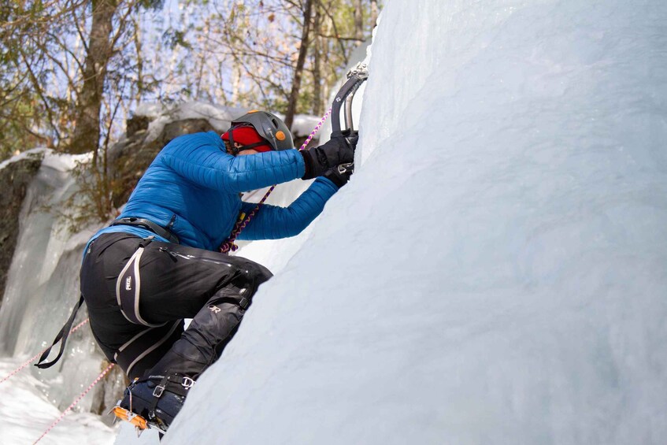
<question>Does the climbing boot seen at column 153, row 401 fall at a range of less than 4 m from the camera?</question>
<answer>yep</answer>
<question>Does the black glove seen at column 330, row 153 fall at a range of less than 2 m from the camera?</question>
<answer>nope</answer>
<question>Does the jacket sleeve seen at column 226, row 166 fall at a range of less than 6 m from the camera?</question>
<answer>yep</answer>
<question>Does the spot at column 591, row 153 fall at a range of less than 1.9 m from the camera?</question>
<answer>nope</answer>
